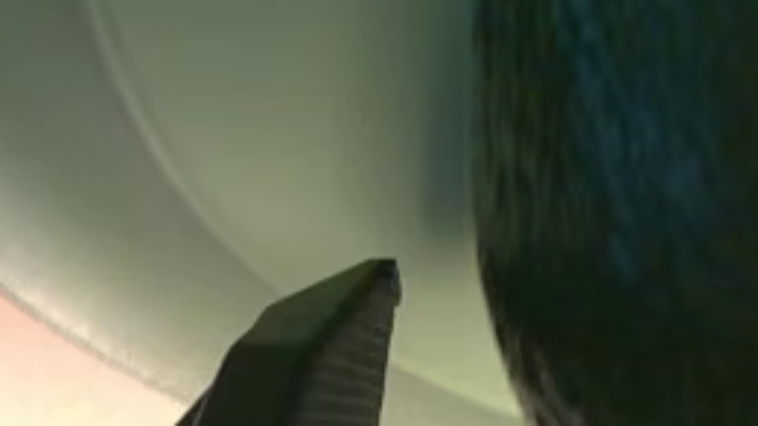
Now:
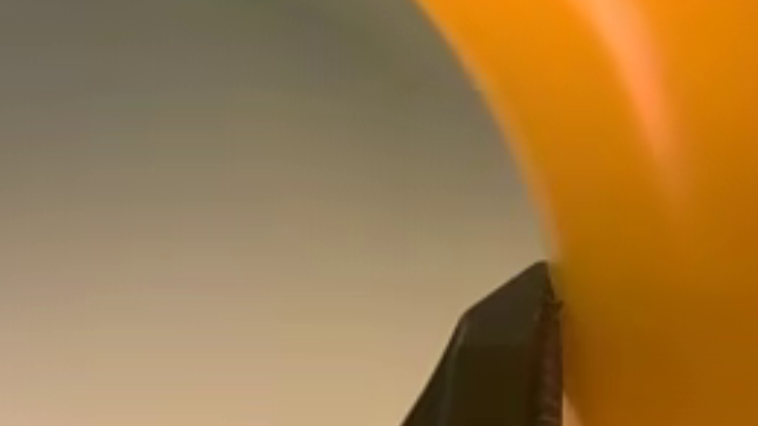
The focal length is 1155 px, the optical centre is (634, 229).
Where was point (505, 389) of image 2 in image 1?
on the gripper
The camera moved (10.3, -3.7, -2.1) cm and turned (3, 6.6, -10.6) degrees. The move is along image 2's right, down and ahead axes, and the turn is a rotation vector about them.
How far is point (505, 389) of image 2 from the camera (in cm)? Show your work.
Match in image 1: it moves with the camera, so can't triangulate
Depth by eye ≈ 10.1 cm
